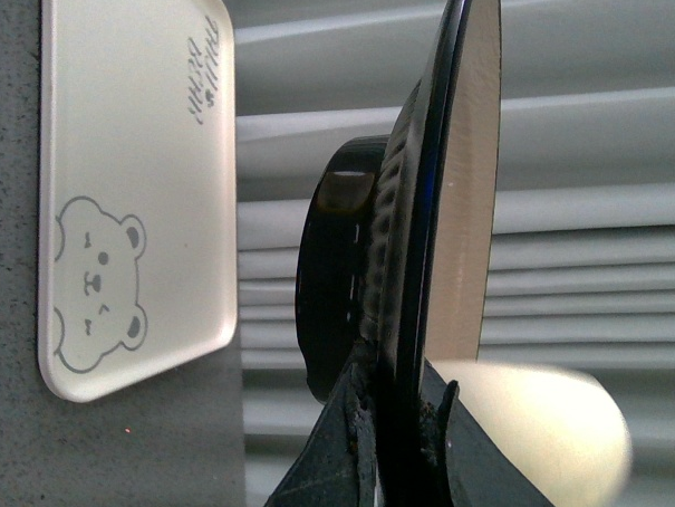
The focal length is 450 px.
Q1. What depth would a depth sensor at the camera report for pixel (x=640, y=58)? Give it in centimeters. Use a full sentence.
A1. The camera is separated from pixel (x=640, y=58) by 48 cm.

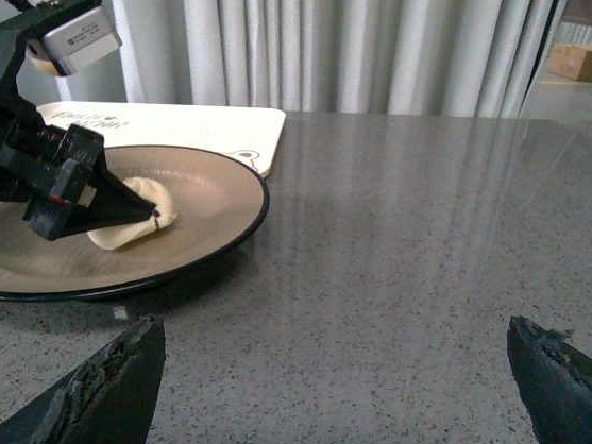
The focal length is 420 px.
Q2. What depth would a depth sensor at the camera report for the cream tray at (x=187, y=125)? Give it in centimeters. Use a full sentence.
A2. The camera is separated from the cream tray at (x=187, y=125) by 62 cm.

